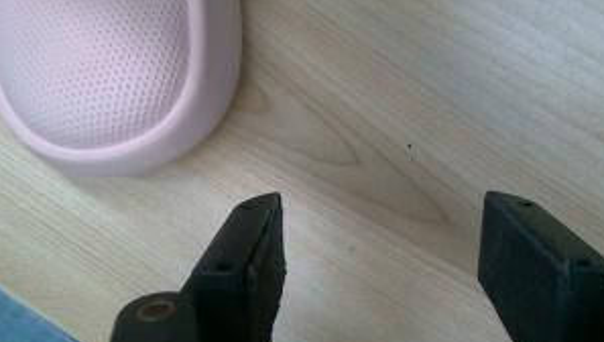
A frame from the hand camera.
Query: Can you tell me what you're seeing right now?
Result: I see a light wood-grain surface with a pale pink, rounded item with a dimpled inner surface at the upper left, a bit of blue at the lower left corner, and my two dark gripper fingers at the bottom.
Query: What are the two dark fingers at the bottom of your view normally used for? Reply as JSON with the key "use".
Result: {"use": "gripping and holding objects"}
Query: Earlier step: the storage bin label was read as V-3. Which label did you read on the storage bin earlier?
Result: The storage bin label was V-3.
Query: How far away from the viewer does the point at x=503, y=336 sit? Roughly is fine.
Result: 155 millimeters
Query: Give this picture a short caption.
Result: Gripper above a wood-grain surface
Query: camera to the point at x=385, y=135 distance pls
Roughly is fine.
Result: 162 millimeters
Query: What depth would a depth sensor at the camera report for the point at x=584, y=312? Roughly is fine.
Result: 65 millimeters
